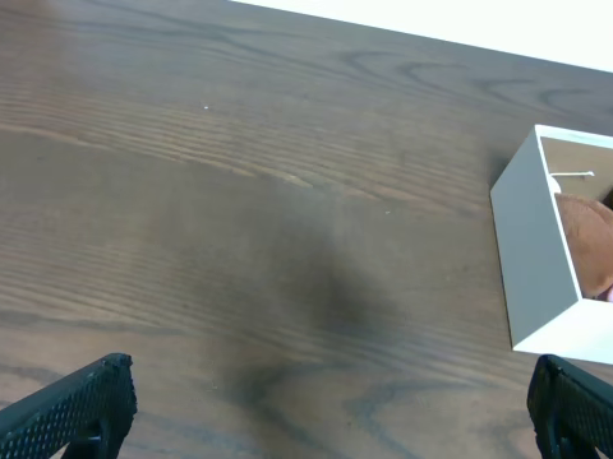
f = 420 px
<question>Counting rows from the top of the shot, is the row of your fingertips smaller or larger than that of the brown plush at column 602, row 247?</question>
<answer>larger</answer>
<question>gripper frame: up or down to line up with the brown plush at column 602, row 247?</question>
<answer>down</answer>
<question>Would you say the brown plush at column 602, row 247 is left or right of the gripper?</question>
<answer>right</answer>
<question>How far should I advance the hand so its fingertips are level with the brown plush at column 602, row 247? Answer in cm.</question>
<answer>approximately 23.4 cm</answer>
